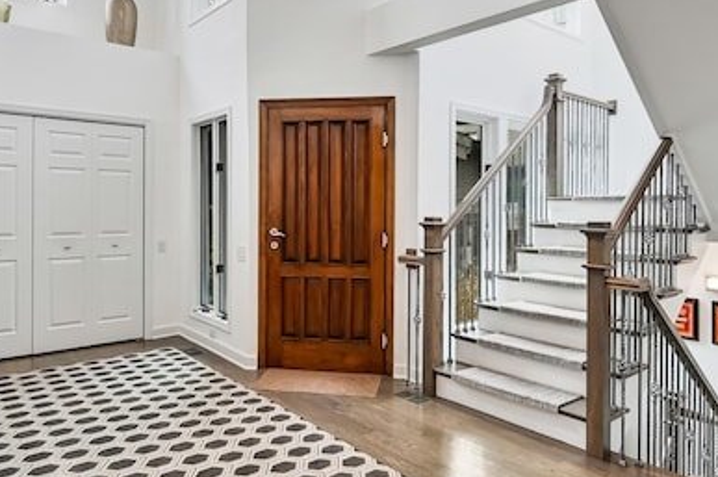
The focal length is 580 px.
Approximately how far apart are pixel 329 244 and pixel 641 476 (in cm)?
267

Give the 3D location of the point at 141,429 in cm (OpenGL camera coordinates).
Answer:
(-129, -113, -336)

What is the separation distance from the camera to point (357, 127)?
4.63 m

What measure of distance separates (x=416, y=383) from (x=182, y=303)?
8.72ft

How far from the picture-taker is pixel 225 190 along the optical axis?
17.8 ft

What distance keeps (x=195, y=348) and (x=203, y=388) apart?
1.23 meters

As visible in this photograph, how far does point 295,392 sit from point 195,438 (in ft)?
3.29

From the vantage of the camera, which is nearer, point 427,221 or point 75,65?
point 427,221

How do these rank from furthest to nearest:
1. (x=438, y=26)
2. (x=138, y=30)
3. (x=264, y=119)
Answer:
(x=138, y=30) > (x=264, y=119) > (x=438, y=26)

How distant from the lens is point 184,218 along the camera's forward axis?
567 cm

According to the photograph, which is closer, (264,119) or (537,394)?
(537,394)

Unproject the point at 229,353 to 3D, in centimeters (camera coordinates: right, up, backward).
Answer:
(-113, -100, -496)

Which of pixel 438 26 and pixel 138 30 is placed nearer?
pixel 438 26

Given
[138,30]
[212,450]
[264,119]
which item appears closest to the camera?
[212,450]

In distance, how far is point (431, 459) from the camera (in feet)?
10.1

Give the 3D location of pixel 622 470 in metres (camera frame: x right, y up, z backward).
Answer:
(1.36, -1.20, -3.02)

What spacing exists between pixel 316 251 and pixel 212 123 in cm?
177

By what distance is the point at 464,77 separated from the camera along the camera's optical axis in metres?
5.01

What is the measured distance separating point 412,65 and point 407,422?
2.69 meters

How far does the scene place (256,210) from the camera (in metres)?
4.73

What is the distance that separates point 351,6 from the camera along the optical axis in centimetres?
462

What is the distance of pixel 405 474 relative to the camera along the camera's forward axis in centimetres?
290

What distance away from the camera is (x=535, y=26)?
582 cm
